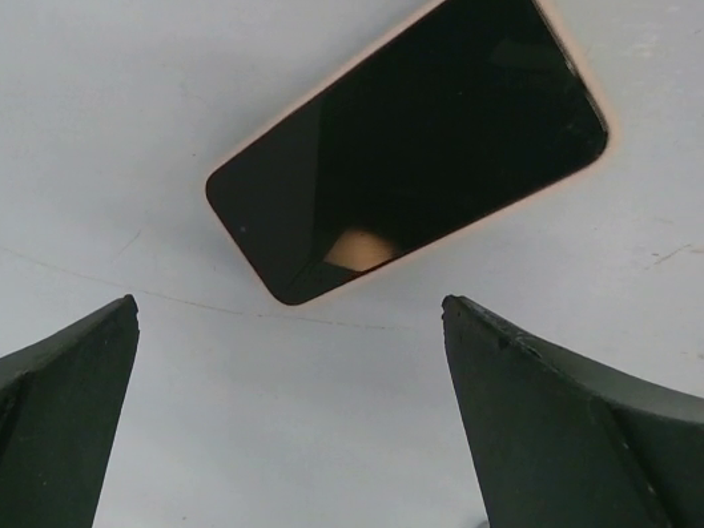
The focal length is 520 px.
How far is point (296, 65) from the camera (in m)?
0.203
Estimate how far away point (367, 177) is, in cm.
19.7
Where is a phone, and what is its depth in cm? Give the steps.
Pixel: (405, 134)
Opposite edges: (248, 260), (563, 51)
Size in the image = sqrt((563 - 248)**2 + (260 - 51)**2) = 378 px
Real size ~ 14.5 cm
Depth = focal length * real size / size in the image = 520 * 14.5 / 378 = 19.9 cm
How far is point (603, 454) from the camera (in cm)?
7.0
